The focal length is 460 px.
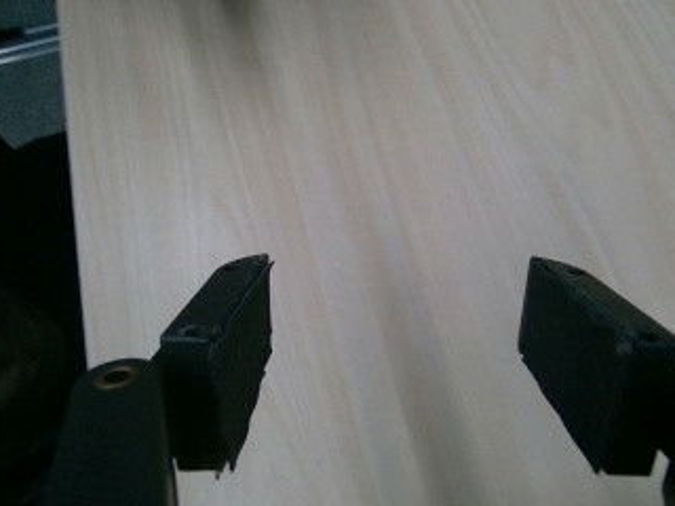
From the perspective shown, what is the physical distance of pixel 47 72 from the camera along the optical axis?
1.070 metres

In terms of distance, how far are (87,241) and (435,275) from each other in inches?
6.47

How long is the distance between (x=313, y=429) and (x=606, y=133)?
7.46 inches

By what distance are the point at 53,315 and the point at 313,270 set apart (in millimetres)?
220

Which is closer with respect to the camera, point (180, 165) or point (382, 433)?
point (382, 433)

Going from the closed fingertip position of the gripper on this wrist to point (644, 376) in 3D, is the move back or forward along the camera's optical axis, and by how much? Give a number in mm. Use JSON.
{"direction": "back", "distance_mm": 47}

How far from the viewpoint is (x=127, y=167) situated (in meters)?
0.232

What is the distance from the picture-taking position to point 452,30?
0.239 meters

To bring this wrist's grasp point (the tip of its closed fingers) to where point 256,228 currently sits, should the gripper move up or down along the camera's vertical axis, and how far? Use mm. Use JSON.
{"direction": "up", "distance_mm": 20}

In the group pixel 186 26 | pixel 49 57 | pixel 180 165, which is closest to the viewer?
pixel 180 165

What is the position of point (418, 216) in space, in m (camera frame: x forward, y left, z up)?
(0.209, -0.037, 0.017)

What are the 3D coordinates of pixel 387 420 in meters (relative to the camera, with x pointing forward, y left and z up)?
(0.183, -0.020, -0.068)

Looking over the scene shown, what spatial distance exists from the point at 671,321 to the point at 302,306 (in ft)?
0.506

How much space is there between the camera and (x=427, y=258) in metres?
0.203

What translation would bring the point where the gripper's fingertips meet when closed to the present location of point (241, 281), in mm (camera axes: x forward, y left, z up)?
(-26, 30, 3)

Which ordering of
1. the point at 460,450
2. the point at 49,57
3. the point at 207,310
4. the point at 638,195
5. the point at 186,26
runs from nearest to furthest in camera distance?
the point at 207,310 → the point at 460,450 → the point at 638,195 → the point at 186,26 → the point at 49,57

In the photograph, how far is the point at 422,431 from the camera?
181mm

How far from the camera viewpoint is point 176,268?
21.3 centimetres

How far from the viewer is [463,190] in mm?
211

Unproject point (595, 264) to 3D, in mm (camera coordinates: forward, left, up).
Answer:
(194, -112, -5)

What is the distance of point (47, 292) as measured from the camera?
321 millimetres

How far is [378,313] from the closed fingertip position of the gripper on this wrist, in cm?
8.7

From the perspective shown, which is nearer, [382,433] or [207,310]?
[207,310]

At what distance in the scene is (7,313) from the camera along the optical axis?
0.288 metres

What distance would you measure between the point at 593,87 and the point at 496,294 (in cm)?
11.8

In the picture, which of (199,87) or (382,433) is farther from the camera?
(199,87)

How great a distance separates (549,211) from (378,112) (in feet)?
0.310
